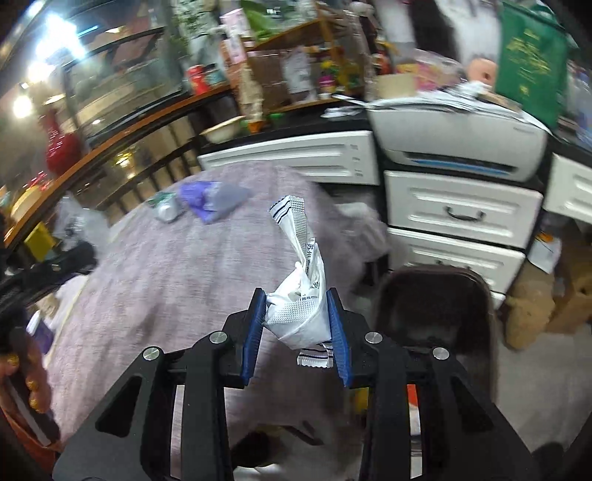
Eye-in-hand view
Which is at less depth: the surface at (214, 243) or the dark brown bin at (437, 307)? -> The surface at (214, 243) is closer.
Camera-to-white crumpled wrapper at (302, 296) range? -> About 4.2in from the camera.
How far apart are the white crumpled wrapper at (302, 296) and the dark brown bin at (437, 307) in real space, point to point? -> Somewhere around 16.1in.
